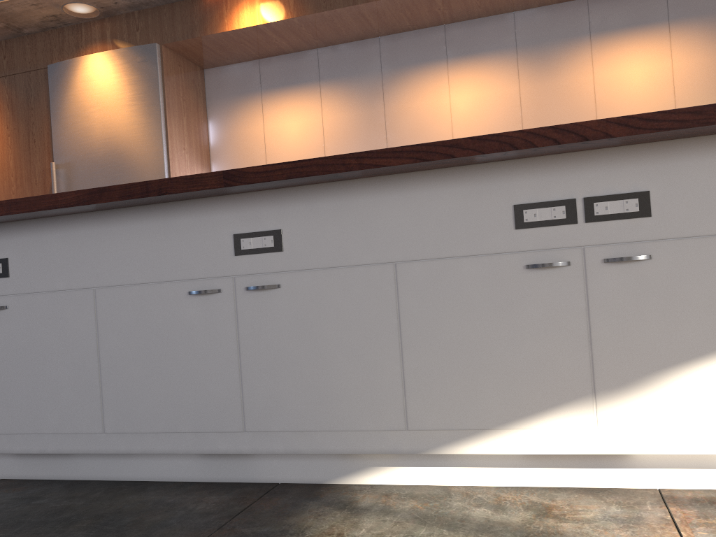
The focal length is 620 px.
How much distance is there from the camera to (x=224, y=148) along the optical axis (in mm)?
4890

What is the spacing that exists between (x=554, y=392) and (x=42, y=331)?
1691 mm

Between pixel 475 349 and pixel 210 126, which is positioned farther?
pixel 210 126

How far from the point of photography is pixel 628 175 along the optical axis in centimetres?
161

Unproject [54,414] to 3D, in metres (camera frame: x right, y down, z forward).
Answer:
(-1.12, 0.45, 2.10)

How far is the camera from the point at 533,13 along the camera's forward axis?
4.25m

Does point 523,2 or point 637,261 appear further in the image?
point 523,2

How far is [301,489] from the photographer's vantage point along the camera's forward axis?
187 centimetres

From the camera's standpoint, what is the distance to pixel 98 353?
205 centimetres

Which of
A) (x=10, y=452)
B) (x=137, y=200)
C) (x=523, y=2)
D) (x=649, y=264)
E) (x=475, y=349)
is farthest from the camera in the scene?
(x=523, y=2)

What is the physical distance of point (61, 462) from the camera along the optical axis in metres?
2.17

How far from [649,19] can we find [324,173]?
3333 millimetres

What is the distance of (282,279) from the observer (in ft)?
6.15

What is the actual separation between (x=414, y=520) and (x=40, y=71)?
15.3 ft

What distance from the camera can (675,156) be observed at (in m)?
1.58

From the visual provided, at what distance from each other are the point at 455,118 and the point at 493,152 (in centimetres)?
294

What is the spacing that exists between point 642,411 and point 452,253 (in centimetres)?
65

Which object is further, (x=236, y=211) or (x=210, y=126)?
(x=210, y=126)

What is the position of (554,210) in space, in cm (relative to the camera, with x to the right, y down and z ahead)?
(45, -19, 166)

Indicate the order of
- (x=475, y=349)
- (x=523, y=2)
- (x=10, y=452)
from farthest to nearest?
(x=523, y=2)
(x=10, y=452)
(x=475, y=349)

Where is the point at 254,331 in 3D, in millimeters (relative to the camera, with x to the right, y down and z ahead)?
(-399, 150, 1900)

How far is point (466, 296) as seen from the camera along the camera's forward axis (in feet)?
5.66

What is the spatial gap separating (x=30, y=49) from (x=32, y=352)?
360cm
